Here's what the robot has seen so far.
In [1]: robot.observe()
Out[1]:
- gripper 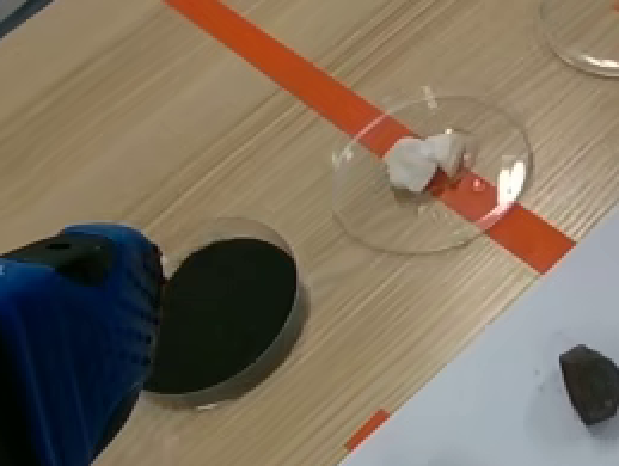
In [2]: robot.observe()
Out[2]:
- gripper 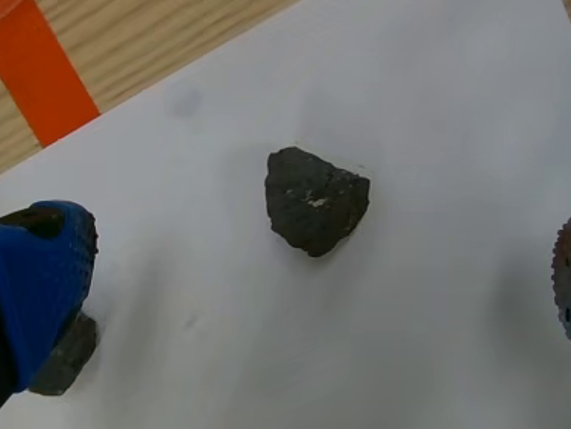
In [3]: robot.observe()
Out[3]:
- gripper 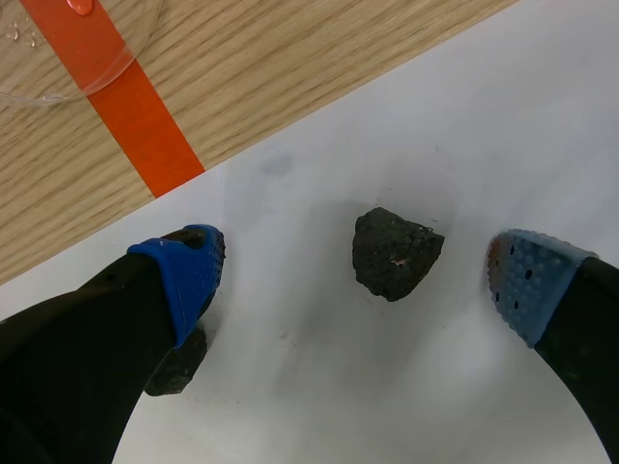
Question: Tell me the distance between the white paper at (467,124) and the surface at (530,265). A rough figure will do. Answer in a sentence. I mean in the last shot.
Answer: The real-world distance between the white paper at (467,124) and the surface at (530,265) is approximately 4 cm.

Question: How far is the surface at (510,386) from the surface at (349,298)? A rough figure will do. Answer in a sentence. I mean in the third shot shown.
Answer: The surface at (510,386) and the surface at (349,298) are 7 cm apart.

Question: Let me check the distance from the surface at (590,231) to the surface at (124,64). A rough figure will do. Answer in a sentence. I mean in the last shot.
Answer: The distance from the surface at (590,231) to the surface at (124,64) is 14 cm.

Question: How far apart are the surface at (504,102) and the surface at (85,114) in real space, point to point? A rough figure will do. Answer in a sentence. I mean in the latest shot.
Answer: From the surface at (504,102) to the surface at (85,114) it is 12 cm.

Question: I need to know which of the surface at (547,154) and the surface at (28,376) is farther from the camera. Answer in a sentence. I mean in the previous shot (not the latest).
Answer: Comparing the surface at (547,154) with the surface at (28,376), the object at greater depth is the surface at (547,154).

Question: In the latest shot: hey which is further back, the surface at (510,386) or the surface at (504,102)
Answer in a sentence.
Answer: Of the pair the surface at (510,386) and the surface at (504,102), the one farther out is the surface at (510,386).

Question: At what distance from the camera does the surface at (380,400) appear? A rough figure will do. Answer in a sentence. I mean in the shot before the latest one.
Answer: Measured from the camera, the surface at (380,400) is 17 cm away.

